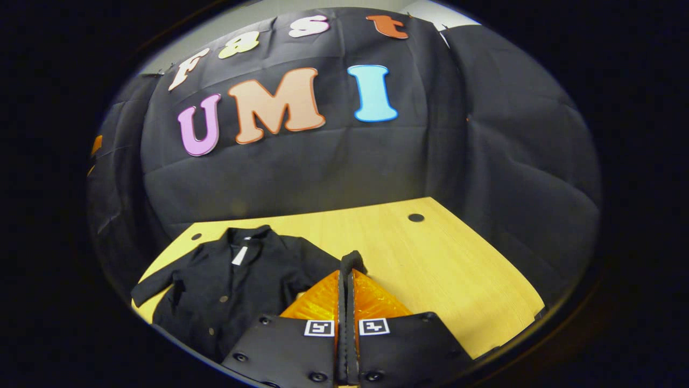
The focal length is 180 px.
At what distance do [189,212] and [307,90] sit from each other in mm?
850

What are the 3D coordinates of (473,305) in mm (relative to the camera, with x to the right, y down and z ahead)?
(258, 210, 220)

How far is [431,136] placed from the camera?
61.6 centimetres

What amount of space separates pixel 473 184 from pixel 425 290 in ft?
2.405

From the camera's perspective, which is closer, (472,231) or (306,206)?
(472,231)

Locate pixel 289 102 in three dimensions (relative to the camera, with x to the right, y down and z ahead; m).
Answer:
(-0.189, -0.452, 0.516)

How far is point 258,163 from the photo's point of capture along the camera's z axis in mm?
618

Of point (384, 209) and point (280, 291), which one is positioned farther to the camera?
point (384, 209)

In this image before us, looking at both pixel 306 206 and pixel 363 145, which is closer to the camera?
pixel 363 145

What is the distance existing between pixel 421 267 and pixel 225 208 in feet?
2.647

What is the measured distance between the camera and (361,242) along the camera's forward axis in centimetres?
48.5

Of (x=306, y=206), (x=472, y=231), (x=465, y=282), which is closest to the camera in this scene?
(x=465, y=282)

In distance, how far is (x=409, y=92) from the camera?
0.518 meters

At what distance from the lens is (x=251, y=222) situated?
0.658 metres

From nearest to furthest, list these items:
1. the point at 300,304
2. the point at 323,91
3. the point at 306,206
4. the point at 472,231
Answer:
the point at 300,304
the point at 472,231
the point at 323,91
the point at 306,206

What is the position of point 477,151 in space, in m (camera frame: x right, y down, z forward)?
(0.654, -0.324, 0.616)

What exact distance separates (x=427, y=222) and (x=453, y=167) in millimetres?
406

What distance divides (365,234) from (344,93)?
1.869ft

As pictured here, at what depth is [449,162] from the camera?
685mm

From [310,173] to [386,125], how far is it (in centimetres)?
36.3

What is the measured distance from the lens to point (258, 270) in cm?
37.3

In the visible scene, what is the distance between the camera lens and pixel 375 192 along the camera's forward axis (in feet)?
2.371

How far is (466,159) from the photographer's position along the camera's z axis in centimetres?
69.1
